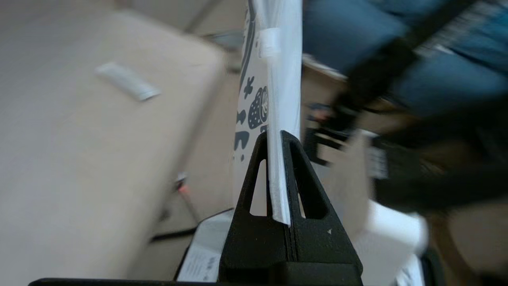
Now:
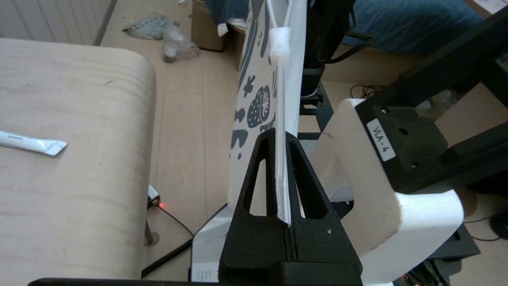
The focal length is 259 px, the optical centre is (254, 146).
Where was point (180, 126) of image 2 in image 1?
[223, 129]
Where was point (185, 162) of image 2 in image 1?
[216, 160]
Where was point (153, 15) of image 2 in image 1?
[235, 30]
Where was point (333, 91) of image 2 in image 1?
hidden
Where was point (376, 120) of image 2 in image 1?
[381, 150]
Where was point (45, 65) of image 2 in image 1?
[162, 40]
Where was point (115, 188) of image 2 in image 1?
[180, 132]
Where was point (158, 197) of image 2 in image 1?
[182, 181]
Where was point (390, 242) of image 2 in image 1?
[362, 240]
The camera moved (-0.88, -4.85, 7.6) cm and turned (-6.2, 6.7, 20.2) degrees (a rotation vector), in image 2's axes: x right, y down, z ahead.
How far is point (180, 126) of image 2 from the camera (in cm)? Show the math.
Match in image 1: (223, 129)
Lens distortion: small
Corrected for the turn = (223, 129) rotated by (6.2, -6.7, -20.2) degrees = (183, 118)
Parallax in y = 118 - 126 = -8 px, too small to triangulate
Depth by eye: about 121.0 cm
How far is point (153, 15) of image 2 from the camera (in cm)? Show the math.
Match in image 1: (235, 30)
Lens distortion: small
Corrected for the turn = (235, 30) rotated by (6.2, -6.7, -20.2) degrees = (155, 12)
Parallax in y = 12 - 15 = -3 px, too small to triangulate
Depth by eye: about 165.9 cm
